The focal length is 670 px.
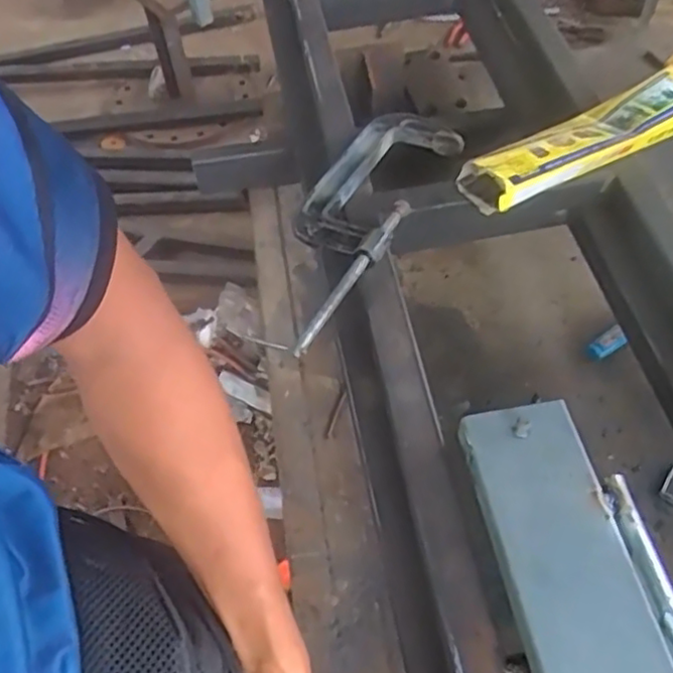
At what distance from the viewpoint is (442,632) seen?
0.48 meters

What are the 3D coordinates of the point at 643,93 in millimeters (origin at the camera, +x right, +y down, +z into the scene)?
(353, -276, 797)

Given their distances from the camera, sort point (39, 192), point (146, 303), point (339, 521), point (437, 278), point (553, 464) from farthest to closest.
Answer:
point (437, 278)
point (339, 521)
point (553, 464)
point (146, 303)
point (39, 192)

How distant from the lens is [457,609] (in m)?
0.49

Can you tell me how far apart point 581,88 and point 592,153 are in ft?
0.72

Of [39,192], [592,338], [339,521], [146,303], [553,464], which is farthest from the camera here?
[592,338]

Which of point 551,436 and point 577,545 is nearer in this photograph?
point 577,545

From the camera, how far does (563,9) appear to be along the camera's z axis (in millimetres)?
2466

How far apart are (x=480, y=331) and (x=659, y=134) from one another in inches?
11.72

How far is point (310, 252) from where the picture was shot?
934 mm

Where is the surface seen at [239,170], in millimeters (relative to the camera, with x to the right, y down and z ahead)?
(-143, -241, 1026)

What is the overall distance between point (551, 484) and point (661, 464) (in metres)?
0.25

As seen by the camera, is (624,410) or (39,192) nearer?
(39,192)

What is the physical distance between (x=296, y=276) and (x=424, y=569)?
19.00 inches

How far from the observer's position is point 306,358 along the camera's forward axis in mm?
814

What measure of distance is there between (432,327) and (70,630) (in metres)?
0.61

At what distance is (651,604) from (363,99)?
868 mm

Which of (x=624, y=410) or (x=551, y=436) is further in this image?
(x=624, y=410)

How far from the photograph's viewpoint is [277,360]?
32.49 inches

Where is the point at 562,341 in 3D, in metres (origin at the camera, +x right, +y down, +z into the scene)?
(0.274, 0.008, 0.810)

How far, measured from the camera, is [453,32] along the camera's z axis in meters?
2.36

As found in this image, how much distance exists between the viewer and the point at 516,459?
531 millimetres

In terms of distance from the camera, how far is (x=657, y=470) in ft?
2.27
